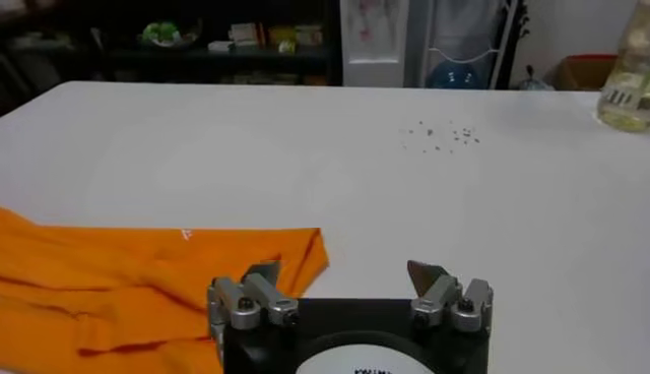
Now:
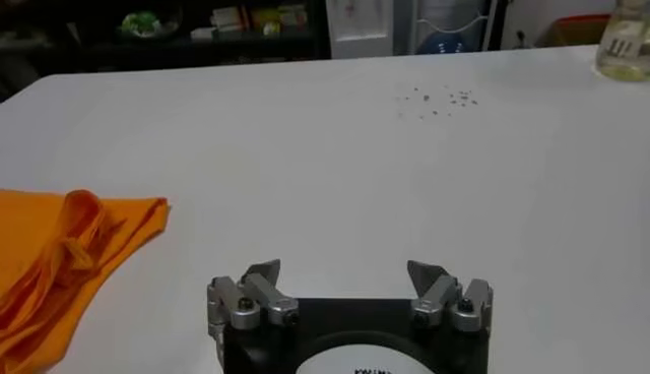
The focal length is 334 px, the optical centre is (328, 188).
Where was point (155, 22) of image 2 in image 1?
[175, 33]
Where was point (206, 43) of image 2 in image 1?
[223, 55]
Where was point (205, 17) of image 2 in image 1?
[223, 31]
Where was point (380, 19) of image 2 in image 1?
[393, 45]
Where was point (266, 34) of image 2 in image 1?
[281, 51]
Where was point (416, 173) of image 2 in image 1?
[415, 208]
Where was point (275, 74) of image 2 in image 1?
[286, 97]
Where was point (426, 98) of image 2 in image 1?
[429, 132]
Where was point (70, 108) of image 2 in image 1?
[87, 115]
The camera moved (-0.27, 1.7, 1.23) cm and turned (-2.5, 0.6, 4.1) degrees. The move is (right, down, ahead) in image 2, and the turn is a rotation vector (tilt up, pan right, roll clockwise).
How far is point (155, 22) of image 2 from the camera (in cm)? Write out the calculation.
Match in image 1: (175, 33)
Lens distortion: small
Corrected for the turn = (175, 33) rotated by (2.5, -0.6, -4.1) degrees = (156, 26)
Disparity in y = 26 - 22 = 4 px, too small to triangulate
Depth ~ 174.0 cm
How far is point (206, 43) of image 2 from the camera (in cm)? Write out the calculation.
Match in image 1: (223, 55)
Lens distortion: small
Corrected for the turn = (223, 55) rotated by (2.5, -0.6, -4.1) degrees = (207, 46)
Disparity in y = 46 - 43 = 3 px, too small to triangulate
Depth ~ 177.1 cm
